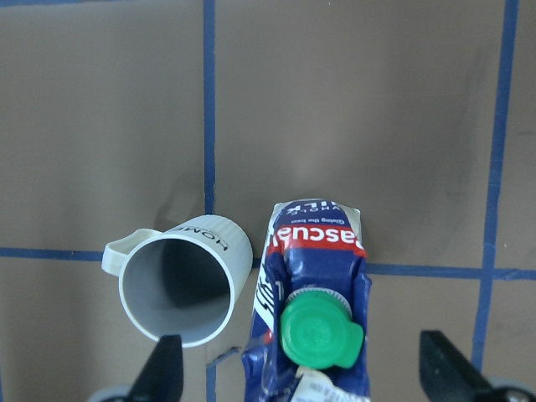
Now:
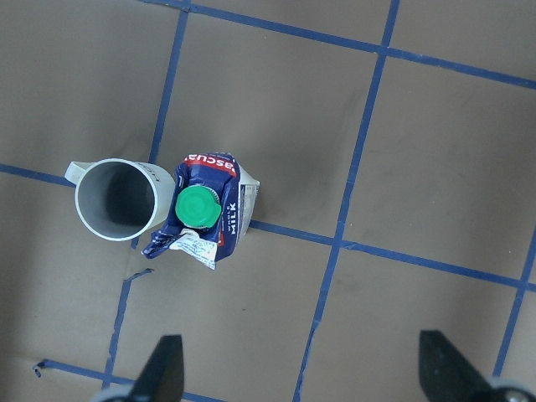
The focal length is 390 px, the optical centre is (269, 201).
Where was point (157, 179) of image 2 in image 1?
[225, 246]
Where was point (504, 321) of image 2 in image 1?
out of view
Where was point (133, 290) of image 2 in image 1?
[220, 377]
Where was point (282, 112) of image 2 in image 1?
[374, 106]
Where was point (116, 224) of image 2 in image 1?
[183, 310]
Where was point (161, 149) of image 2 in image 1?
[217, 192]
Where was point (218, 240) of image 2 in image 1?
[368, 388]
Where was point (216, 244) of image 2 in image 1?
[367, 397]
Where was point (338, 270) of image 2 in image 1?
[496, 310]
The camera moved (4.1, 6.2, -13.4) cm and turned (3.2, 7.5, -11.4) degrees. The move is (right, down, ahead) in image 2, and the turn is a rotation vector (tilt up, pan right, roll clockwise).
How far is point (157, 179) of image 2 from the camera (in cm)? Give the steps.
Match in image 1: (225, 246)
Lens distortion: small
Without the rotation = (225, 246) rotated by (-3.2, -7.5, 11.4) degrees = (161, 254)
Shift in y = 254 - 179 = 75 px
Pixels from centre = 254 - 201 = 53 px
Depth = (focal length * move down - pixels from centre * move ahead) / shift = (390 * 6.2 - 53 * (-13.4)) / 75 = (2418 - (-710.2)) / 75 = 3128.2 / 75 = 41.7 cm
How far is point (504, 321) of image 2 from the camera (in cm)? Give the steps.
Match in image 1: out of view, so can't triangulate
Estimated depth ≈ 48.7 cm
